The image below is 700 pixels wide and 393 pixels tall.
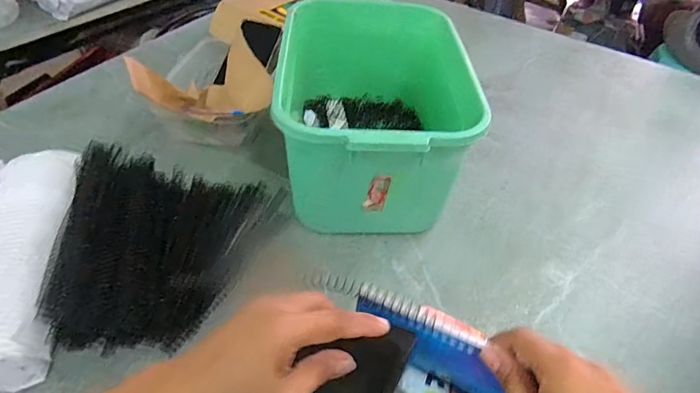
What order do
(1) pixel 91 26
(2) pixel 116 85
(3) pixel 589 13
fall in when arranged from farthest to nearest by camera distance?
(3) pixel 589 13 > (1) pixel 91 26 > (2) pixel 116 85

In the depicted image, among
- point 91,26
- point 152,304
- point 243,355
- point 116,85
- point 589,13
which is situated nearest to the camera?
point 243,355

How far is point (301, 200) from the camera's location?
1.745 ft

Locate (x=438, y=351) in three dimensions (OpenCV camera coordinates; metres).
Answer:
(0.070, 0.122, 0.337)

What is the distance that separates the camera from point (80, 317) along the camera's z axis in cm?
43.3

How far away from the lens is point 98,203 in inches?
19.03

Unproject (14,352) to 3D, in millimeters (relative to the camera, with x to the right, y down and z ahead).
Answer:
(-290, 134, 390)

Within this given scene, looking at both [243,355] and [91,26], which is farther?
[91,26]

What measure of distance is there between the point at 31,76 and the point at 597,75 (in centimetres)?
158.5

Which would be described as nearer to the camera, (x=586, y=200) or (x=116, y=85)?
(x=586, y=200)

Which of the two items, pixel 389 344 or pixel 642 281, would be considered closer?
pixel 389 344

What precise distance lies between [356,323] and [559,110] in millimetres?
726

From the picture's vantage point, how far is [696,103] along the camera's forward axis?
86.9 cm

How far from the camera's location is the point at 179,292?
487mm

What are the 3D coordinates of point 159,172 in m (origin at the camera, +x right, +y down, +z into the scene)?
(-0.246, -0.032, 0.563)

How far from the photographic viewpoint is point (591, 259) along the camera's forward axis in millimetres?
558

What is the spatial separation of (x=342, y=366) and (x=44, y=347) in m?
0.298

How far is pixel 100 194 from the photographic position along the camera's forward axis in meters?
0.491

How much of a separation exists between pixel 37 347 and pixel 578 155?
2.553 feet

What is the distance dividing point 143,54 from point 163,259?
539mm

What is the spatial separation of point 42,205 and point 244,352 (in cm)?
35.7

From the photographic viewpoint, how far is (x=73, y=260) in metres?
0.447

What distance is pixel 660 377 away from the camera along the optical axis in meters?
0.457
